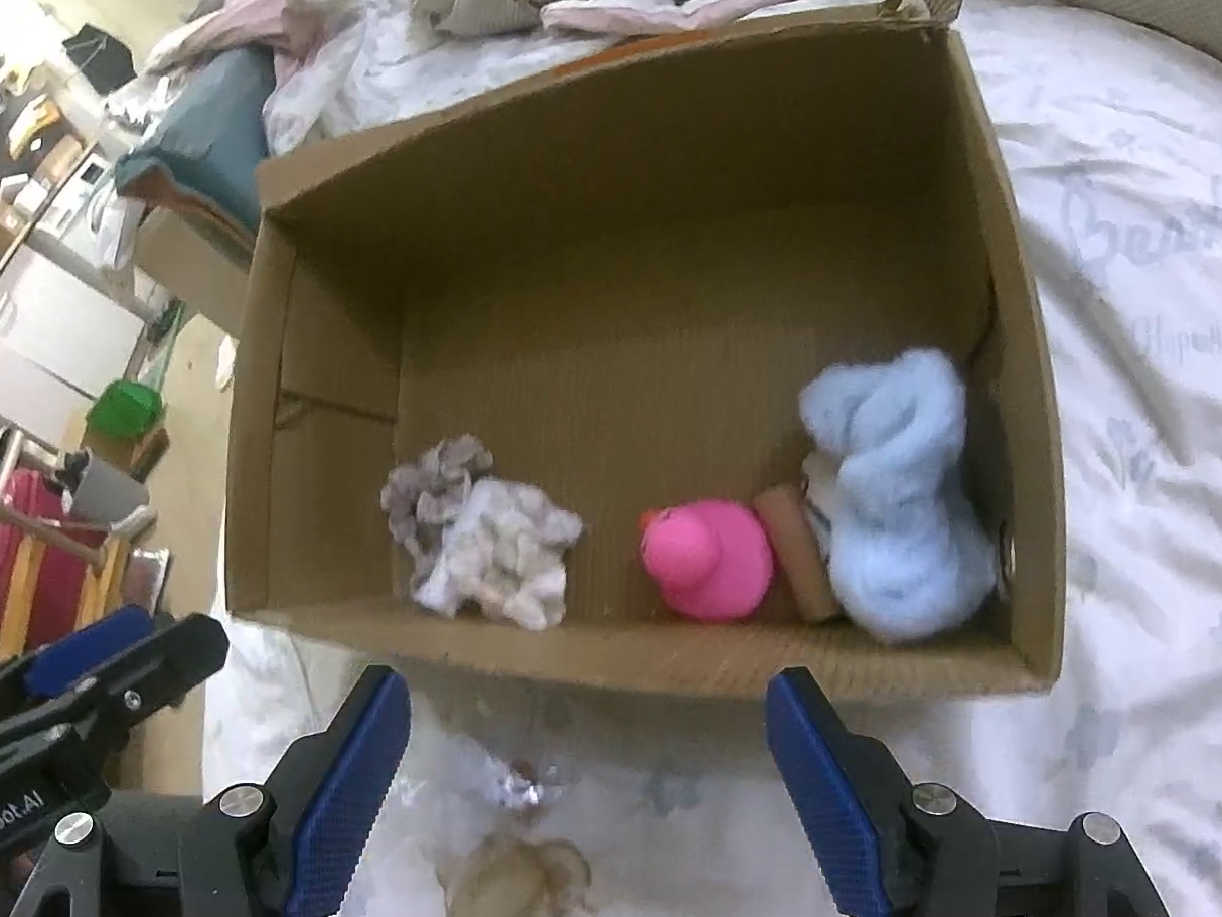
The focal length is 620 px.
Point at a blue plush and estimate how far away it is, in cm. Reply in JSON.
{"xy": [912, 554], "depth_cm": 15.2}
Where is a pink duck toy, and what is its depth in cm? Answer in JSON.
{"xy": [711, 559], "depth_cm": 20.7}
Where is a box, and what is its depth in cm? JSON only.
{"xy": [605, 268], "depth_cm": 26.9}
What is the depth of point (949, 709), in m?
0.185
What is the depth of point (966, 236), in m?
0.161
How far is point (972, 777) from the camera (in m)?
0.170
